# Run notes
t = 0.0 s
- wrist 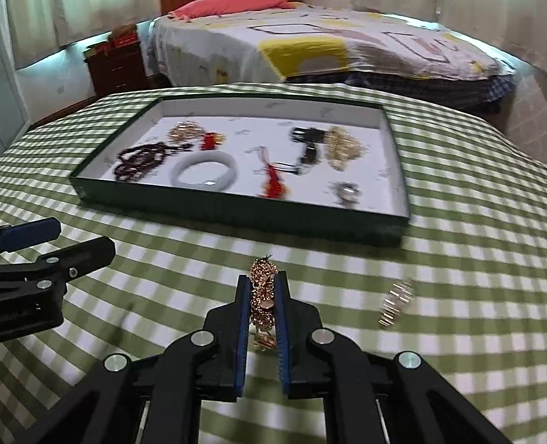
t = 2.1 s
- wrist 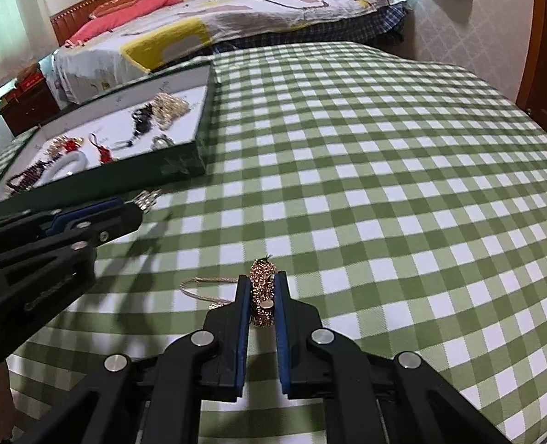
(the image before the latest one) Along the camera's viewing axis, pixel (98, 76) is 161.6 cm out.
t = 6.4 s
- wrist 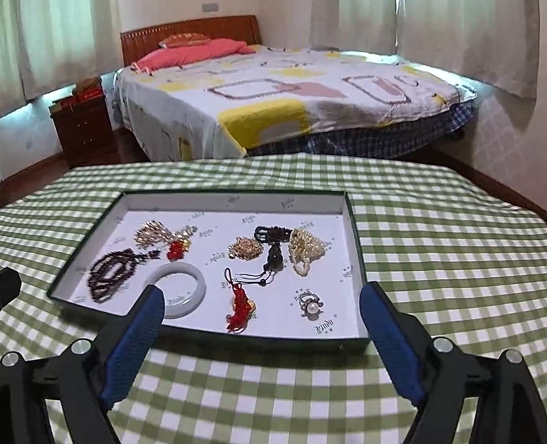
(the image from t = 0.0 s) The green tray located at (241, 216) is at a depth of 22.3 cm.
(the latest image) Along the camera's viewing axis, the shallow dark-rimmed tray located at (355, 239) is 29.3 cm out.
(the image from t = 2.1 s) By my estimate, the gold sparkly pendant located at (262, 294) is 12.5 cm from the camera.
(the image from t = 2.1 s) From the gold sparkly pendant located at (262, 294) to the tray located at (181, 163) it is 13.5 cm.
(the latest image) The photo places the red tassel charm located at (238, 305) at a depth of 25.6 cm.
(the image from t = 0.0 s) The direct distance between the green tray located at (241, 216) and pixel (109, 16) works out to 249.1 cm.
